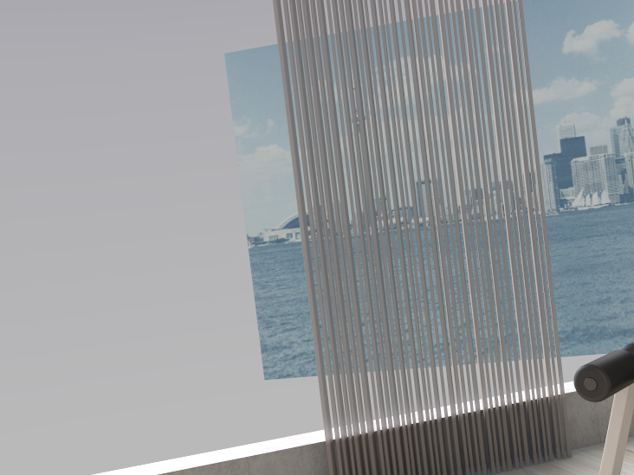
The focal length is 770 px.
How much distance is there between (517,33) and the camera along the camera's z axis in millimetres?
3315

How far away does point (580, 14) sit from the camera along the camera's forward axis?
30861 mm

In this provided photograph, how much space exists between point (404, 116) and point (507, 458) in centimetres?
151

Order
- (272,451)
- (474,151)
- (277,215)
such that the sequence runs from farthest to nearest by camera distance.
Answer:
(277,215) > (474,151) > (272,451)

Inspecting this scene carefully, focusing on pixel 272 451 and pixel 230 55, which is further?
pixel 230 55

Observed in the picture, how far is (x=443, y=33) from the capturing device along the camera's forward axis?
322cm

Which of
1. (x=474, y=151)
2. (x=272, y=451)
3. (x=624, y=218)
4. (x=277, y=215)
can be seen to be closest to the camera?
(x=272, y=451)

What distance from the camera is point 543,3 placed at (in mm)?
31193

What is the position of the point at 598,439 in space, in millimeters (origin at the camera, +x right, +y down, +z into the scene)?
(1288, 921, 3451)

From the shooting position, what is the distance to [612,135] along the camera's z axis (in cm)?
3067

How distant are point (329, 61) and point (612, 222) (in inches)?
1184

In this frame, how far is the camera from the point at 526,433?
3.26 m

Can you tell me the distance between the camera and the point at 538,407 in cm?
333

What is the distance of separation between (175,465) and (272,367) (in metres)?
31.8

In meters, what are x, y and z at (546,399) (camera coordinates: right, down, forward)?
(0.99, 0.70, 3.29)

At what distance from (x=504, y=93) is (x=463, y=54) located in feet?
0.83

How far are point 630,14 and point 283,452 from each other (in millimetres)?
31609

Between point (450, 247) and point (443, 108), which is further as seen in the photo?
point (450, 247)

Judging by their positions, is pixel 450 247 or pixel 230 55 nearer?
pixel 450 247

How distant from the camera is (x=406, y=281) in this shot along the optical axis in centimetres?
315

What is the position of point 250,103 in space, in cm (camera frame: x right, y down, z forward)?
(-292, -592, 3428)

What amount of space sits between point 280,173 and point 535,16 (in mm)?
12451

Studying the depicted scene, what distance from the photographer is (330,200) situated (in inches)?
121
